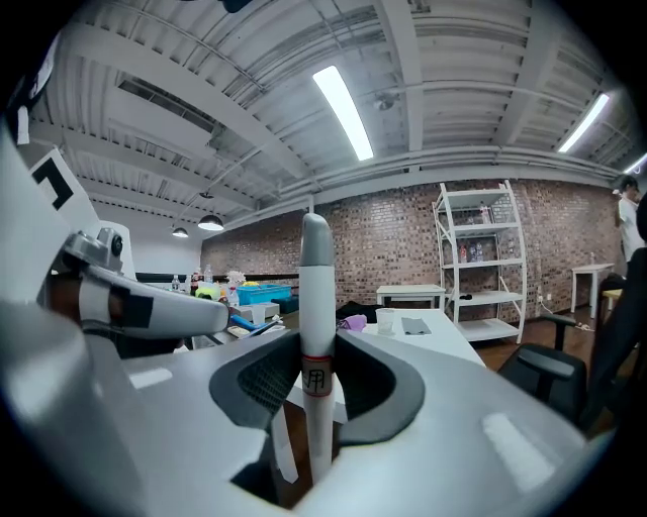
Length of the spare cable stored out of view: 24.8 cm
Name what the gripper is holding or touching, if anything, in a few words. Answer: A white marker-like object with a grey tip
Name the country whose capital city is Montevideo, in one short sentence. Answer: Montevideo is the capital of Uruguay.
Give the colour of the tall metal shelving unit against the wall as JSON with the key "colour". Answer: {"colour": "white"}
Camera-wise, the spot at pixel (310, 376) or the spot at pixel (430, 193), which is closer? Answer: The spot at pixel (310, 376)
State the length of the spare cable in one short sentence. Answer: The spare cable is 24.8 cm long.
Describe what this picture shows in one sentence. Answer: A wide-angle view from a gripper shows a white and grey marker-like object upright between its dark jaws, in a large room with a brick wall, shelves, tables and a white ceiling.
distance from the spot seen at (315, 333) to the spot at pixel (272, 329)? [feet] Answer: 2 feet
